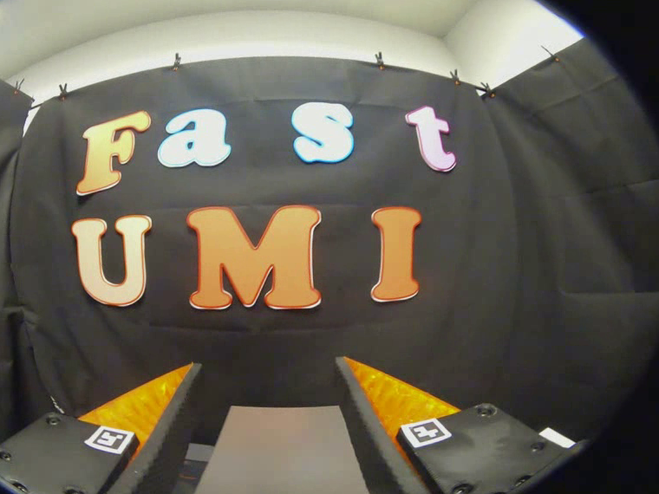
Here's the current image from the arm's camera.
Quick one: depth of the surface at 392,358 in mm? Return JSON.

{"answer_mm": 720}

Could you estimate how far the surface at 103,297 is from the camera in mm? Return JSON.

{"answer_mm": 572}

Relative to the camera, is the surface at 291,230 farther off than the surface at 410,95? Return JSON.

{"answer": false}

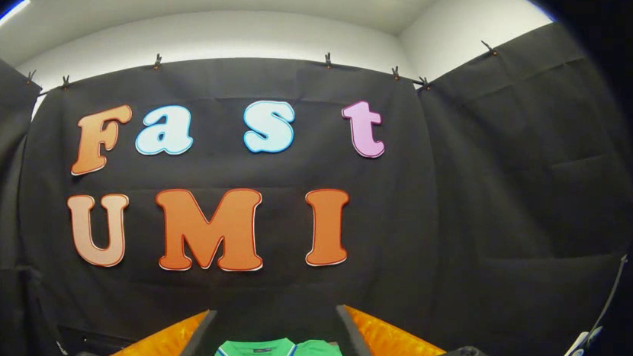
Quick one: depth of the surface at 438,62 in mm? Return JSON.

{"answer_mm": 1885}

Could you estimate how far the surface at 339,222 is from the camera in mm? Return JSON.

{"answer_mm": 941}

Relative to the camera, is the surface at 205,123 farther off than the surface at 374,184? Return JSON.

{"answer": false}

